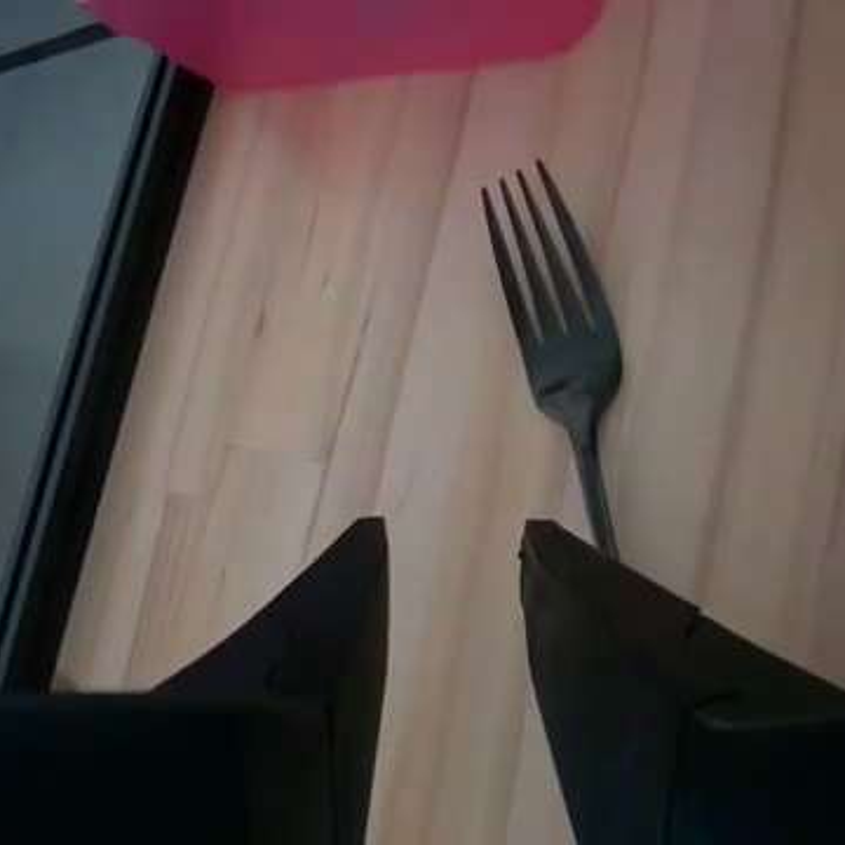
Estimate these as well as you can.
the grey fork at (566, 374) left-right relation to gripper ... Right
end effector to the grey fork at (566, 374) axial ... 4 inches
